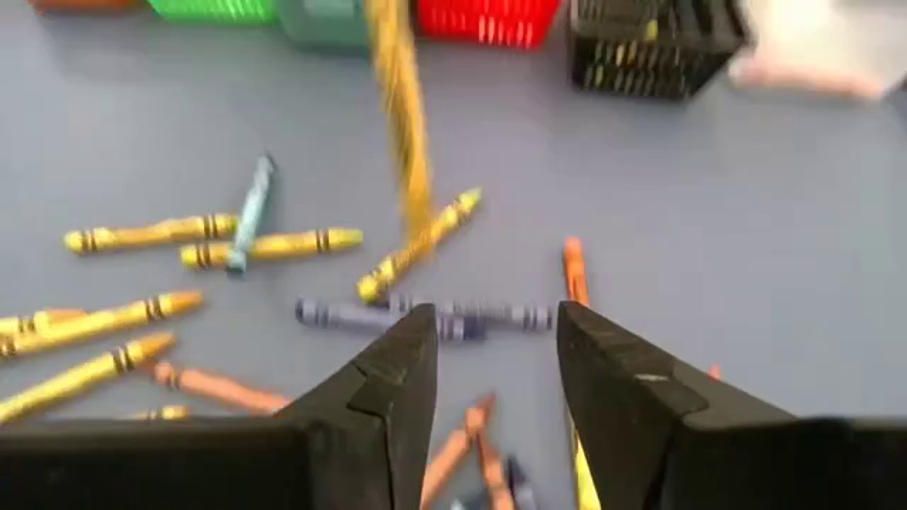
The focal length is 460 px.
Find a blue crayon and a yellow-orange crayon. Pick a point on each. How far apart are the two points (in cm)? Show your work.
Blue crayon: pixel (257, 199), depth ≈ 24.9 cm
Yellow-orange crayon: pixel (216, 225), depth ≈ 24.5 cm
Offset across the image ≈ 2.5 cm
Depth offset = 24.9 - 24.5 = 0.4 cm
Total distance = √(offset across the image² + depth offset²) = √(2.5² + 0.4²) = 2.5 cm
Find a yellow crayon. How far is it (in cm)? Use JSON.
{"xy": [376, 282], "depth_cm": 23.1}
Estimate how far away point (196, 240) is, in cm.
24.6
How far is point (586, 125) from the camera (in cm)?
30.7
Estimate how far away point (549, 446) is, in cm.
19.7
